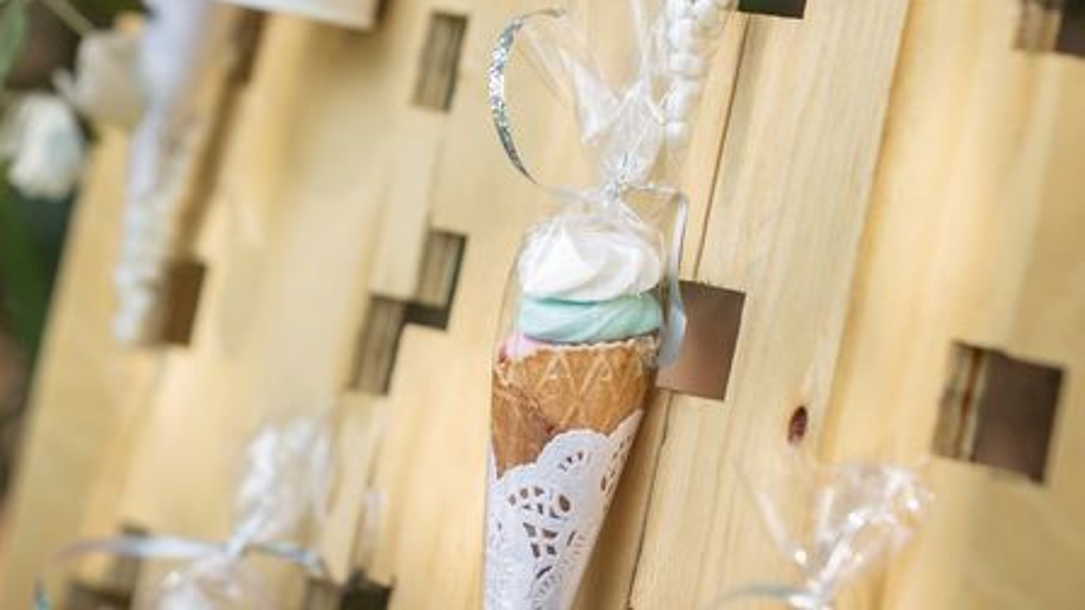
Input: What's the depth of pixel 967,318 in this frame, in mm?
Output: 856 millimetres or so.
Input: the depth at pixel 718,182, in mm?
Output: 928 millimetres or so.
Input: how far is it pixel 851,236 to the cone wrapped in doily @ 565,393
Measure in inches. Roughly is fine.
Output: My estimate is 4 inches.
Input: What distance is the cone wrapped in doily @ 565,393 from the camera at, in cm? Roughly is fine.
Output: 90 centimetres.
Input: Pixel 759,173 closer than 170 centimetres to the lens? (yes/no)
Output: yes
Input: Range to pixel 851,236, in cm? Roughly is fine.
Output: Around 88 centimetres.
